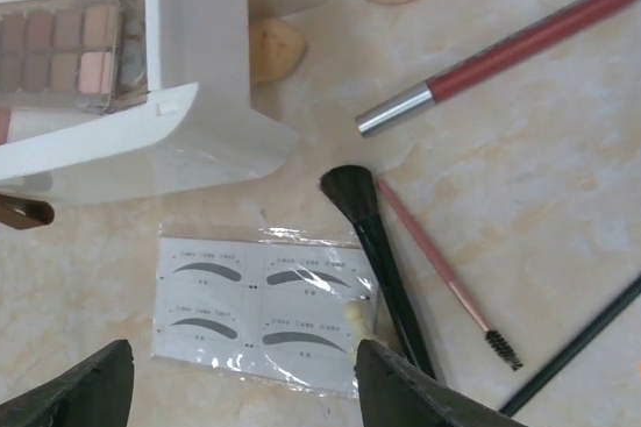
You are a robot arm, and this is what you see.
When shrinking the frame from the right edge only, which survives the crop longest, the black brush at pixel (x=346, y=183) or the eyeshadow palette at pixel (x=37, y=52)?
The eyeshadow palette.
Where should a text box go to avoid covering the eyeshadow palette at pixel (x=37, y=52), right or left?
Right.
